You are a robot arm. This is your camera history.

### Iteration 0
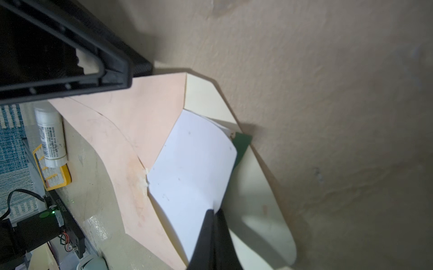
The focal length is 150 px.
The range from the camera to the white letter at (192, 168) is 0.099 m.
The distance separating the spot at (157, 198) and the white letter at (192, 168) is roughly 0.053 m.

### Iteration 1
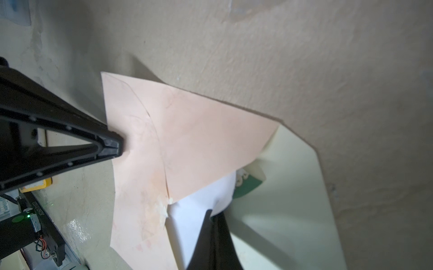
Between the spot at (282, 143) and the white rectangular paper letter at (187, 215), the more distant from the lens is the white rectangular paper letter at (187, 215).
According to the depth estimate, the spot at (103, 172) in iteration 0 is 0.188 m from the camera.

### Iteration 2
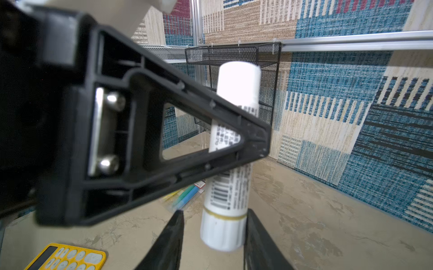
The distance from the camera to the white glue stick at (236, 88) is 0.078 m.
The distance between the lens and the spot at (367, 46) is 0.325 m.
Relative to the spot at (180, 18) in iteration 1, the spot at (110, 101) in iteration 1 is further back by 0.037 m.
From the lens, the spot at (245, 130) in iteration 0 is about 0.079 m away.

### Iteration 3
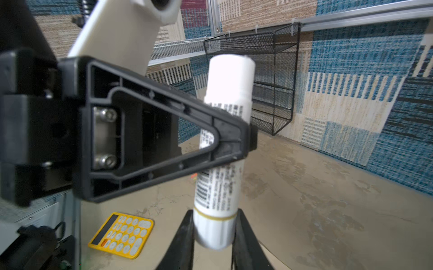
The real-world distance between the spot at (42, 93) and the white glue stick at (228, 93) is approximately 0.085 m.
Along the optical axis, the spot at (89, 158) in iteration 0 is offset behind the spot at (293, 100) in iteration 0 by 0.139 m.
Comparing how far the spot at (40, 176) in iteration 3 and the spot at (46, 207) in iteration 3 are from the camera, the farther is the spot at (46, 207) in iteration 3.
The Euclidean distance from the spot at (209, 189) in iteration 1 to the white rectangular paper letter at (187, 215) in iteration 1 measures 0.030 m.
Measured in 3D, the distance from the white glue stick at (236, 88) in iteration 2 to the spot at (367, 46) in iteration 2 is 0.429 m.
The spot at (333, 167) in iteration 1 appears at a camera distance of 0.063 m.
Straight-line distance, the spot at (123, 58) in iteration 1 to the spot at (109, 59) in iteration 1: 0.018 m.
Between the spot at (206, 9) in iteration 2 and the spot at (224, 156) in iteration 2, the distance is 0.752 m.
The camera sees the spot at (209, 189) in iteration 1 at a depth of 0.091 m.
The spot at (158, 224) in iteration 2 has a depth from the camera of 0.383 m.
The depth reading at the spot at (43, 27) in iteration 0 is 0.068 m.
